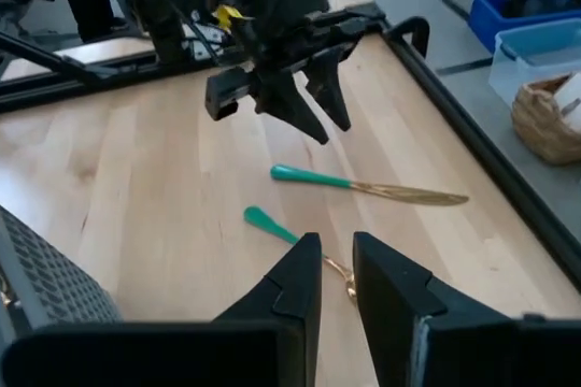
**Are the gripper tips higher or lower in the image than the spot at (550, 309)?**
higher

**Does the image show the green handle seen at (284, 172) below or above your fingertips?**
above

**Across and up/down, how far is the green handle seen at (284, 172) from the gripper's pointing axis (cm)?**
left 3.4 cm, down 7.5 cm

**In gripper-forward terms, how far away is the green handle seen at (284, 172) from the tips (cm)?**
32.1 cm

